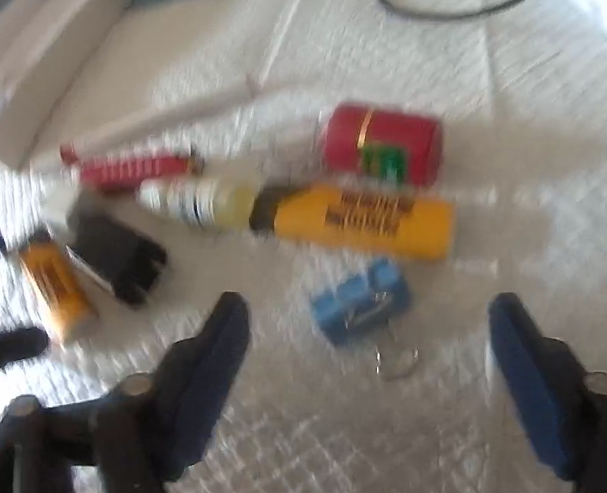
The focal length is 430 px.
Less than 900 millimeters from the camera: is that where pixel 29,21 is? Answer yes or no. yes
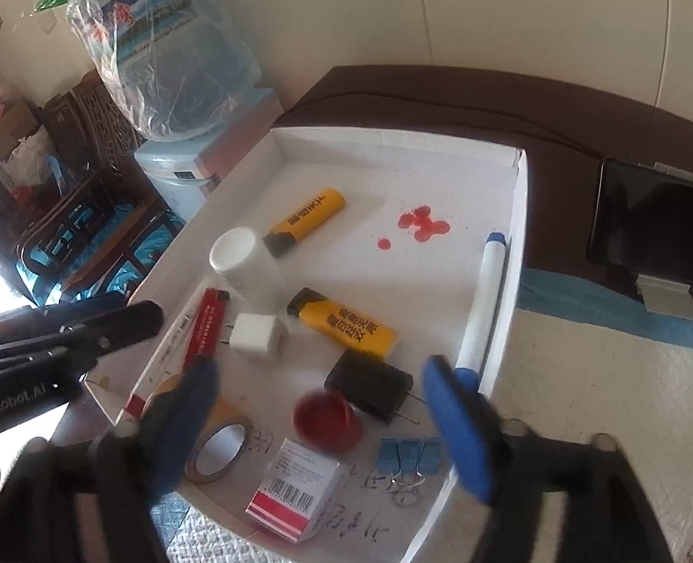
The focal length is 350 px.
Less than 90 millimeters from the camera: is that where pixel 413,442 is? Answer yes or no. no
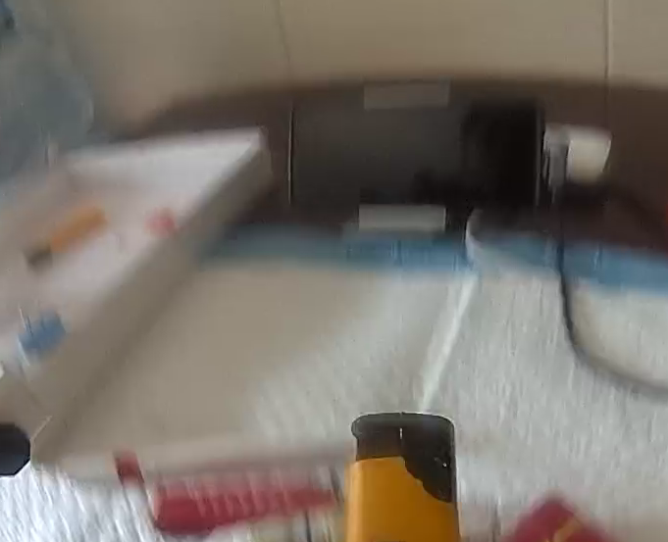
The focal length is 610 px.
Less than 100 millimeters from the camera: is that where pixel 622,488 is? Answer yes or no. no
